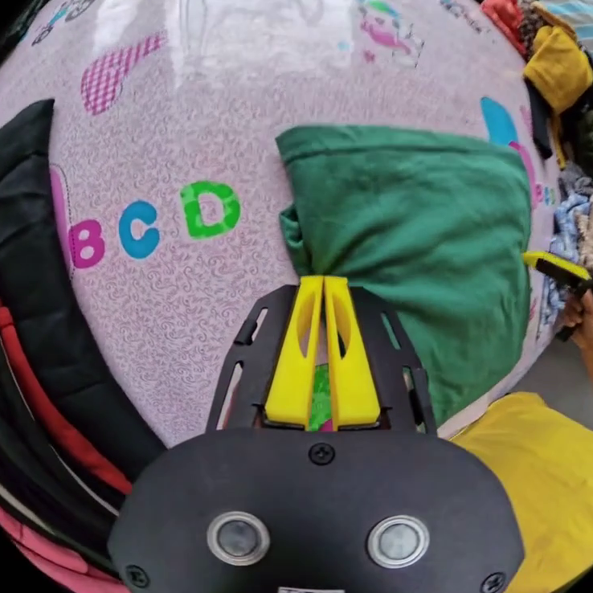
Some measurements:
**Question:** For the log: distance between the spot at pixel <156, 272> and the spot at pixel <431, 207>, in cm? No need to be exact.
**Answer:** roughly 24 cm

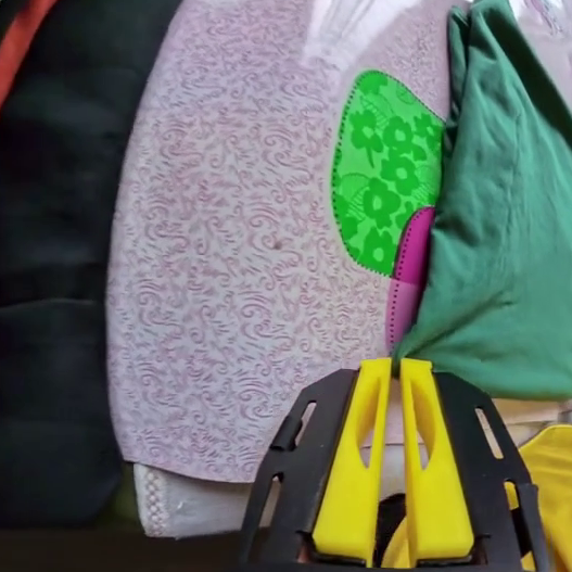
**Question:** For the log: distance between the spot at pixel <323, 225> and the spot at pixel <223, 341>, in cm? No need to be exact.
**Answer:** roughly 7 cm

